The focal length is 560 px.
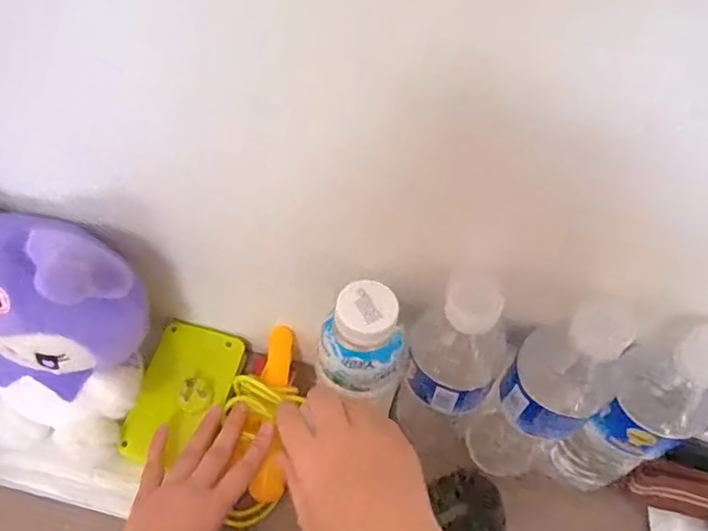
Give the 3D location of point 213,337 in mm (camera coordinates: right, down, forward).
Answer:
(-135, 69, 523)

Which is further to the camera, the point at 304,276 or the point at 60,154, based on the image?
the point at 304,276

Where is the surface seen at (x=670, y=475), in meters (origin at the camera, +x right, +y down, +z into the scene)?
(0.265, 0.178, 0.493)

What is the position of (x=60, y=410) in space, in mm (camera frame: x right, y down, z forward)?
(-243, 120, 441)

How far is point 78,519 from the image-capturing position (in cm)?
54.3

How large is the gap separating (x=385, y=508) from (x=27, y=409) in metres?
0.33

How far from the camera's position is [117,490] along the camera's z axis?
46.8 cm

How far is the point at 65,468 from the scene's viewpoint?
0.47 meters

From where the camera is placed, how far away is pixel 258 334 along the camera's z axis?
554 millimetres

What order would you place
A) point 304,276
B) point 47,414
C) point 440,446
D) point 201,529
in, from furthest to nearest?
point 304,276 → point 440,446 → point 47,414 → point 201,529

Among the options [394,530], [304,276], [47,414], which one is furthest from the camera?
[304,276]

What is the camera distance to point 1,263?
369 millimetres

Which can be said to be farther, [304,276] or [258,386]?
[304,276]

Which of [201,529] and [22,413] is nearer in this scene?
[201,529]

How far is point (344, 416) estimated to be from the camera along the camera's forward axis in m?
0.34

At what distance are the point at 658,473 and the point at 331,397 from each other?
314 millimetres

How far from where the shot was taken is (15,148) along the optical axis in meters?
0.41

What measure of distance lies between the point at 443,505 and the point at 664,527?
180 millimetres

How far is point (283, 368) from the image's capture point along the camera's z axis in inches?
19.53

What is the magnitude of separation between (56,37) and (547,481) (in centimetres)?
53.6

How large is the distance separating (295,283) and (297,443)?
0.23 m

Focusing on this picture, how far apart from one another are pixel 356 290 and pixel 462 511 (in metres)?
0.24

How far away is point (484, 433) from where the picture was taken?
51.6 cm
